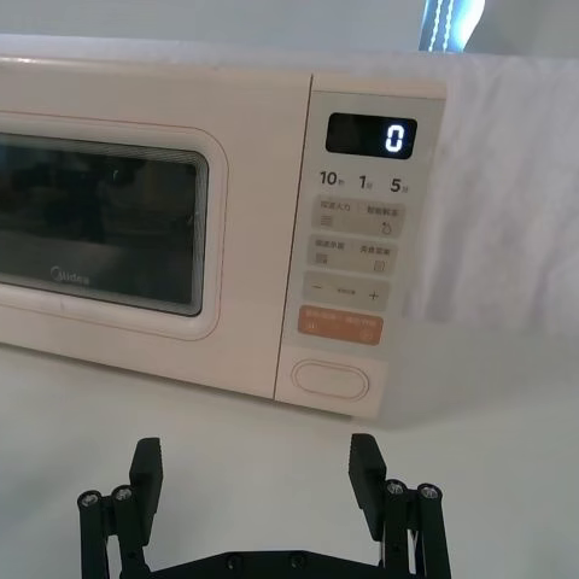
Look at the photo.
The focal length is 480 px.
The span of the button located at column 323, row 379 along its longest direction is 5.7 cm.
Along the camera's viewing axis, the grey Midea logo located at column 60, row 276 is 39.0 cm out.
